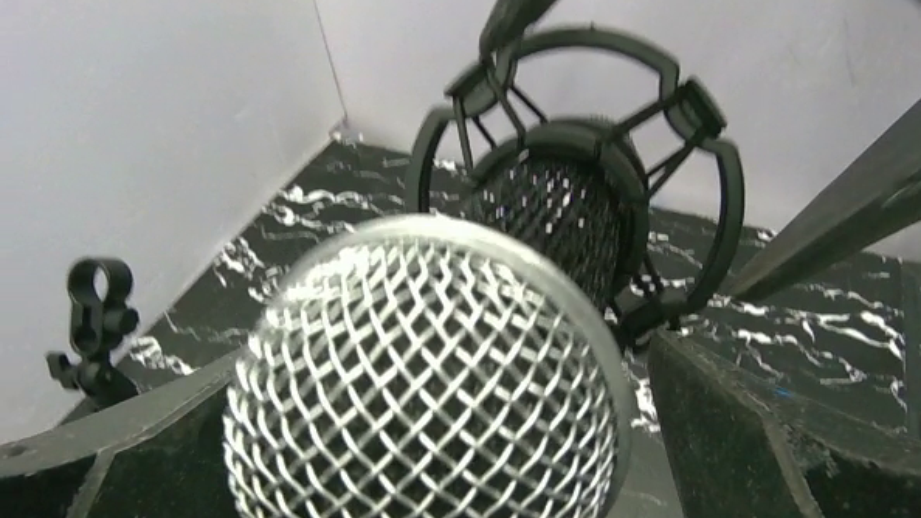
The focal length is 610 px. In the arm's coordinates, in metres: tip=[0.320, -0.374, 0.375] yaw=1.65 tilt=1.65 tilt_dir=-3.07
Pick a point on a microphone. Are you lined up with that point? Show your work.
Microphone: pixel (428, 414)
Spot straight below the gripper: below the image
Error right in the image ≈ -0.002 m
Error up in the image ≈ -0.049 m (measured parallel to the ground, though from here the point appears above the landing spot)
Image right, in the arm's axes = (cos(yaw), sin(yaw)) = (cos(1.65), sin(1.65)) = (-0.079, 0.997)
Image up, in the arm's axes = (-sin(yaw), cos(yaw)) = (-0.997, -0.079)
Move = error right × image right + error up × image up = -0.002 × (-0.079, 0.997) + (-0.049) × (-0.997, -0.079) = (0.049, 0.002) m
Goal = tip + move = (0.320, -0.374) + (0.049, 0.002) = (0.369, -0.372) m
Distance to move = √(0.049² + 0.002²) = 0.049 m
Lined up (within 0.02 m)? 0.049 ≥ 0.02, so no
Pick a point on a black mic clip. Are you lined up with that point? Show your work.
Black mic clip: pixel (101, 321)
Spot straight below the gripper: below the image
Error right in the image ≈ -0.224 m
Error up in the image ≈ 0.125 m
Image right, in the arm's axes = (cos(yaw), sin(yaw)) = (cos(1.65), sin(1.65)) = (-0.079, 0.997)
Image up, in the arm's axes = (-sin(yaw), cos(yaw)) = (-0.997, -0.079)
Move = error right × image right + error up × image up = -0.224 × (-0.079, 0.997) + 0.125 × (-0.997, -0.079) = (-0.107, -0.233) m
Goal = tip + move = (0.320, -0.374) + (-0.107, -0.233) = (0.213, -0.607) m
Distance to move = √((-0.107)² + (-0.233)²) = 0.256 m
Lined up (within 0.02 m)? 0.256 ≥ 0.02, so no
